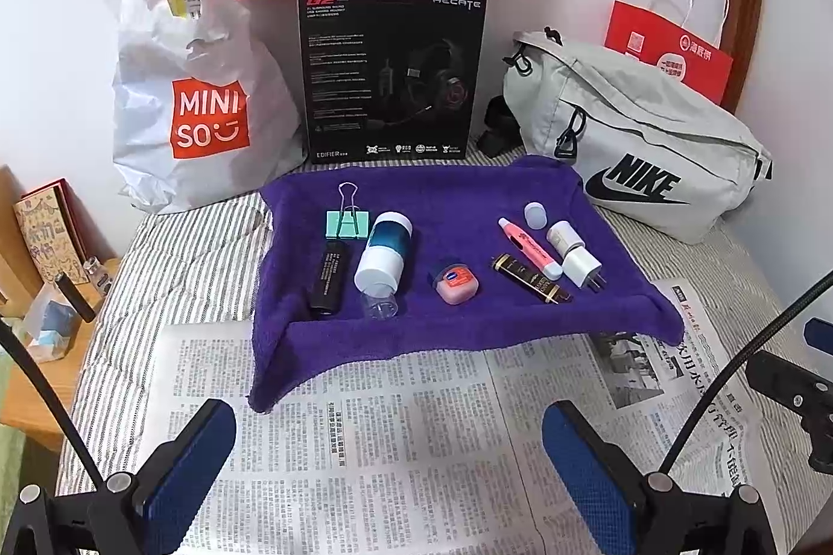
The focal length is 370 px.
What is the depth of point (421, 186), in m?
0.40
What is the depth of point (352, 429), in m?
0.24
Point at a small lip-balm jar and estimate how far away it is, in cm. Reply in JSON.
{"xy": [450, 277], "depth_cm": 30.2}
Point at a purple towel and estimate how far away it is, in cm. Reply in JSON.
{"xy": [453, 209], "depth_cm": 39.3}
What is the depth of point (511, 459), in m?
0.23
